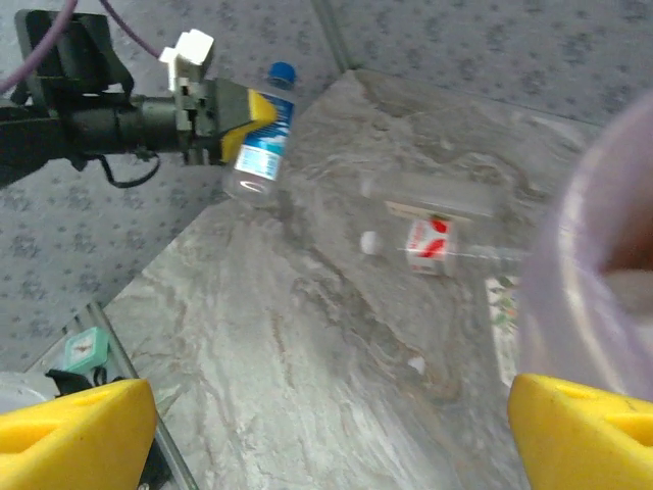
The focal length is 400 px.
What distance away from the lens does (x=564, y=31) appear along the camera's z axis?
0.507 meters

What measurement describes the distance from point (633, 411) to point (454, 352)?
41.5 centimetres

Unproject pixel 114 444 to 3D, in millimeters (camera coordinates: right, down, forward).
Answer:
(-42, 39, 78)

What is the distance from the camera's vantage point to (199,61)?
0.407 m

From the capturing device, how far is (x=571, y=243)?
0.174m

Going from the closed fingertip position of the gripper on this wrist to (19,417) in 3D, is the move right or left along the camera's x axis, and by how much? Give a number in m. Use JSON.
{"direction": "left", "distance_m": 0.057}

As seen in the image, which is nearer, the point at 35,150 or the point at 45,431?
the point at 45,431

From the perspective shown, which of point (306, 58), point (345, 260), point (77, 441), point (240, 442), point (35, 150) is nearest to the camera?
point (77, 441)

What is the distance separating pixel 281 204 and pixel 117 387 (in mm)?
641

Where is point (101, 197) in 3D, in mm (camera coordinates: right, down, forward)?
(-402, -85, 702)

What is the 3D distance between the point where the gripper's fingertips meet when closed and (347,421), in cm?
41.1

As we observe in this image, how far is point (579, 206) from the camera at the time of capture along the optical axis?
0.181 metres

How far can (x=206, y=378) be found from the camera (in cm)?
57.6

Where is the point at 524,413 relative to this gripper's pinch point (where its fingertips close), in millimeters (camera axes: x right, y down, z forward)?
(42, 2, -6)

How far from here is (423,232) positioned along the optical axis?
0.495 m

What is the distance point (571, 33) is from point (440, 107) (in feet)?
0.743

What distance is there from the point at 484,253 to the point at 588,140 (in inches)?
8.84

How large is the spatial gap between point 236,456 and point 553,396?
50.4 cm

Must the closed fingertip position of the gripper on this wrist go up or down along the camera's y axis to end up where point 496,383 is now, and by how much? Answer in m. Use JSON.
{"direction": "down", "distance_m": 0.114}

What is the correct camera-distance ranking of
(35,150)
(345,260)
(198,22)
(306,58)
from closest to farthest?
(35,150) → (345,260) → (198,22) → (306,58)

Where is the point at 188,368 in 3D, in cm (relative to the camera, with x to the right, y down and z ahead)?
(-21.0, 18.4, 59.7)

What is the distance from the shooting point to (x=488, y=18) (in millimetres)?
571

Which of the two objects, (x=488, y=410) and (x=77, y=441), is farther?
(x=488, y=410)

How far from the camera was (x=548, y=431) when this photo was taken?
78mm

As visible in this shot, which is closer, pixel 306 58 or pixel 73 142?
pixel 73 142

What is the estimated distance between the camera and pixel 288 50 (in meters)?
0.807

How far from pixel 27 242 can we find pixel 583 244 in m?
0.779
